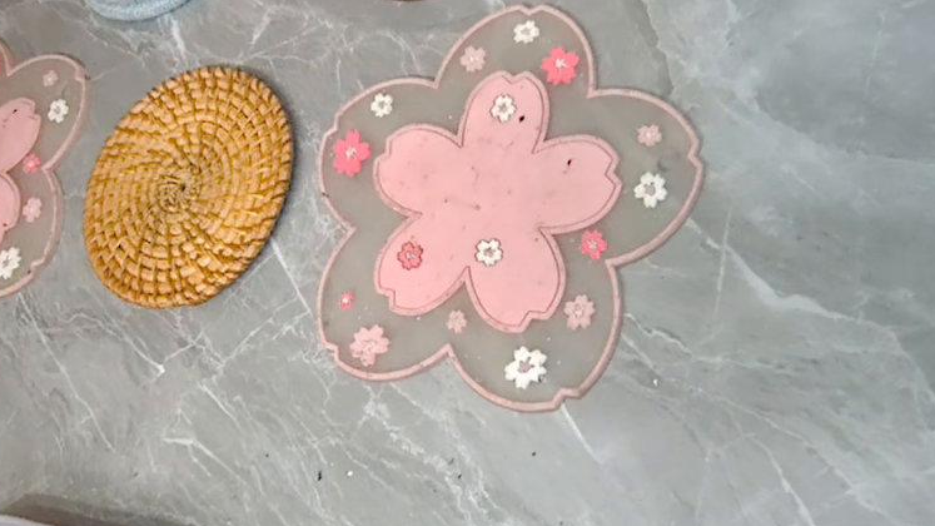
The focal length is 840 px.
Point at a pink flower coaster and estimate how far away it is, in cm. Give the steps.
Pixel: (506, 178)
Opposite edges: (395, 378), (582, 34)
Apparent span = sqrt((582 - 395)^2 + (378 - 34)^2) = 392 px
Actual span ≈ 14.5 cm
Distance = focal length * actual span / apparent span = 840 * 14.5 / 392 = 31.1 cm
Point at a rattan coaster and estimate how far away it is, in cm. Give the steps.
Pixel: (197, 158)
Opposite edges: (131, 302), (246, 72)
Apparent span = sqrt((246 - 131)^2 + (302 - 72)^2) = 257 px
Actual span ≈ 10.7 cm
Distance = focal length * actual span / apparent span = 840 * 10.7 / 257 = 35.0 cm
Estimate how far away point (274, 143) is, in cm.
35.9
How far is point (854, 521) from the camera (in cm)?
25.5
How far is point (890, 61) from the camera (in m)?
0.29
